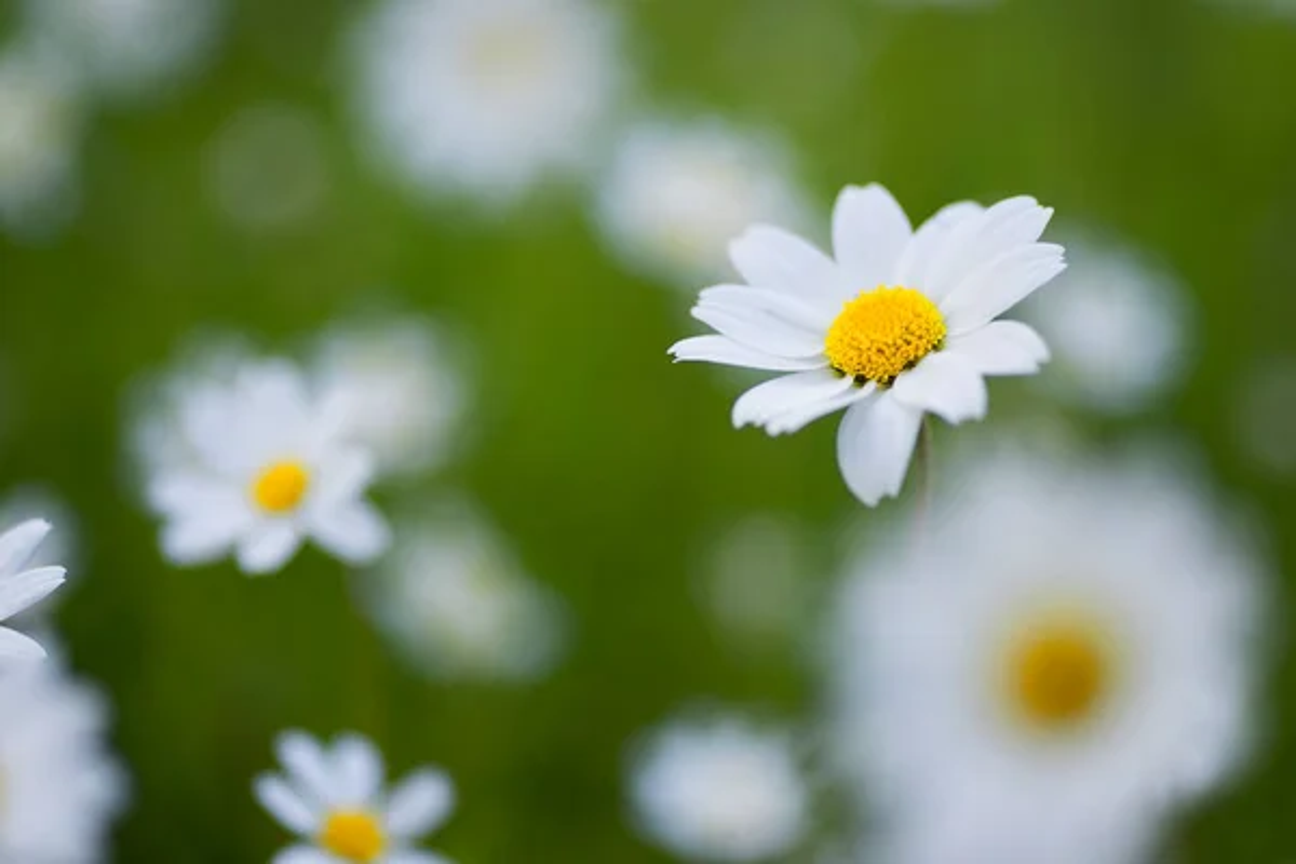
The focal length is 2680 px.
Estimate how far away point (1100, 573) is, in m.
0.329
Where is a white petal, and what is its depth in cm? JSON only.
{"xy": [737, 355], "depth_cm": 27.6}
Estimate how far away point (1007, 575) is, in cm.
33.0
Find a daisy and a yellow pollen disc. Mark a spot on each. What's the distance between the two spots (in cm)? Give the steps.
Daisy: pixel (880, 325), depth ≈ 28.1 cm
Yellow pollen disc: pixel (884, 333), depth ≈ 28.0 cm
Gap in the image plane ≈ 0.1 cm
Depth gap = 28.1 - 28.0 = 0.1 cm
Straight-line distance = √(gap in the image plane² + depth gap²) = √(0.1² + 0.1²) = 0.1 cm
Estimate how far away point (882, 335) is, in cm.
28.0
